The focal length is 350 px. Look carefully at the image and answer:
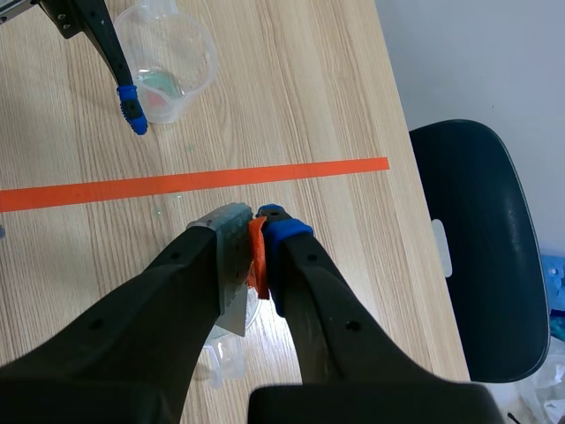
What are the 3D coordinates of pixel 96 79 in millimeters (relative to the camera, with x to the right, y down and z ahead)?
(-206, -140, 367)

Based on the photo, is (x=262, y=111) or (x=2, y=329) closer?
(x=2, y=329)

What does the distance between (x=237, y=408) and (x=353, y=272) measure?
22.3 cm

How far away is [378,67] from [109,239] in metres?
0.483

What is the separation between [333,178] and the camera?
0.492 m

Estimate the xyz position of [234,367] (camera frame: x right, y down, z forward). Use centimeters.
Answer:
(-6.0, 17.6, 38.4)

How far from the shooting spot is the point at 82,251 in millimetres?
334

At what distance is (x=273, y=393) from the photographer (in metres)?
0.043

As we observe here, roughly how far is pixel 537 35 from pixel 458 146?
0.497m

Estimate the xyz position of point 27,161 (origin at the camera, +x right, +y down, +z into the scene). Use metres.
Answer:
(-0.248, -0.047, 0.325)

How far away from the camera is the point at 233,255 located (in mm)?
114

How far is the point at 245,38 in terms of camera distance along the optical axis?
1.523ft

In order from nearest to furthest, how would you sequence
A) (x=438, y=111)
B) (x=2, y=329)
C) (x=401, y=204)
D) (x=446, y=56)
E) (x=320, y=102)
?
(x=2, y=329)
(x=320, y=102)
(x=401, y=204)
(x=446, y=56)
(x=438, y=111)

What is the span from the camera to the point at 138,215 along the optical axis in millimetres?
363

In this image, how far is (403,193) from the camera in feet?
1.811

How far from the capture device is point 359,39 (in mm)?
566

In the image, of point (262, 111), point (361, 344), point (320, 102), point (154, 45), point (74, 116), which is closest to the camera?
point (361, 344)

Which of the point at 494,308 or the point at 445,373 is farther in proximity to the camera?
the point at 494,308

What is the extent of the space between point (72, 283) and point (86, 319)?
31.5 centimetres

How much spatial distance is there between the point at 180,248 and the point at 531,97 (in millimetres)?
1149

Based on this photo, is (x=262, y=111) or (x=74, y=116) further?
(x=262, y=111)

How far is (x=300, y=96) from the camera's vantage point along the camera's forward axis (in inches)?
19.30

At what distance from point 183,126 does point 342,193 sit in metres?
0.232
